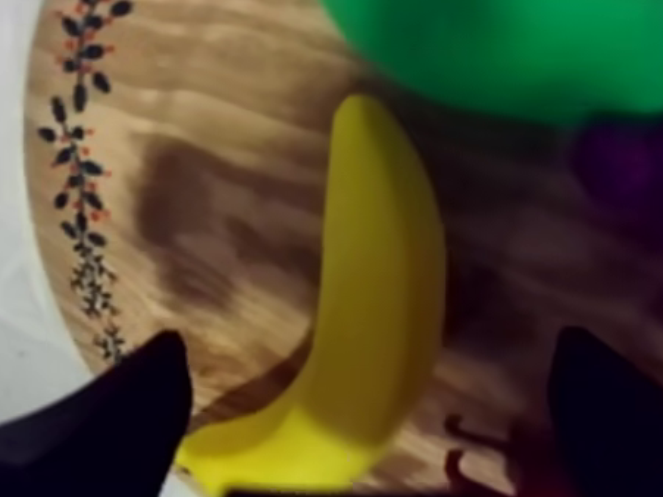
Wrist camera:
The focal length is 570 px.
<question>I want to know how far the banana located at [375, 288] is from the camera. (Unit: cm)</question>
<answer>Approximately 12.3 cm</answer>
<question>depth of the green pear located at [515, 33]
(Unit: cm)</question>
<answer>Approximately 7.5 cm</answer>
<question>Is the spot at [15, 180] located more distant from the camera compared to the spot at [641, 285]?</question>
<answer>Yes</answer>
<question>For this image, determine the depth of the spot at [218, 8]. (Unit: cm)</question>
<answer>Approximately 13.7 cm</answer>
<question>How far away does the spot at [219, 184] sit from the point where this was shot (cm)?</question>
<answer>Approximately 16.0 cm</answer>
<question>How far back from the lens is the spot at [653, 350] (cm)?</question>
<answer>Approximately 13.9 cm</answer>
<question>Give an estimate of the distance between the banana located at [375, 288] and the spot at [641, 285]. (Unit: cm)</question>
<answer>Approximately 7.2 cm</answer>
